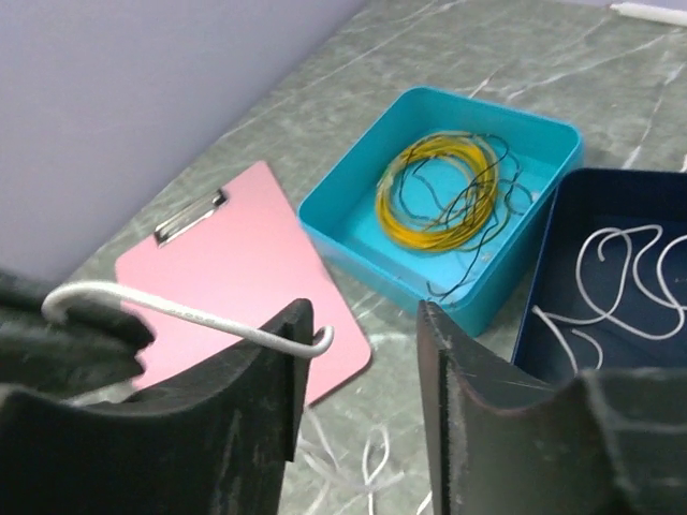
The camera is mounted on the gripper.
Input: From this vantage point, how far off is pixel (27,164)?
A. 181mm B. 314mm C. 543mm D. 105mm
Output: C
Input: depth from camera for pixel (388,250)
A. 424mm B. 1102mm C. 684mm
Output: A
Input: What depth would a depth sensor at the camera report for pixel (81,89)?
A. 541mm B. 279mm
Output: A
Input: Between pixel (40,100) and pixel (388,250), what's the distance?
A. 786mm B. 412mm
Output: B
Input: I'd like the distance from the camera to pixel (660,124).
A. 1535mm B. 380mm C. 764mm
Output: B
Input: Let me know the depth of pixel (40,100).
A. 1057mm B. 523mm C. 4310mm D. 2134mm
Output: B
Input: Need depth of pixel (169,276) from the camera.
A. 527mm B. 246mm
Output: A
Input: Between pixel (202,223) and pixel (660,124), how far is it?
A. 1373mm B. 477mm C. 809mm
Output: B
